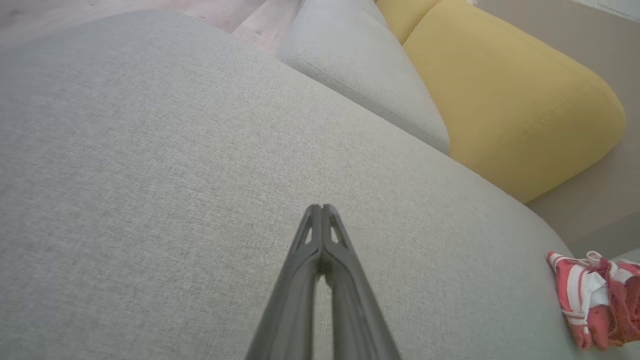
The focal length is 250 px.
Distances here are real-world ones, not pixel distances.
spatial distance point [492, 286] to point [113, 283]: 37.9 centimeters.
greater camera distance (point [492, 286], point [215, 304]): Point [492, 286].
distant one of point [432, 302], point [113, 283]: Point [432, 302].
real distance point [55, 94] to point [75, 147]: 6.4 centimeters.
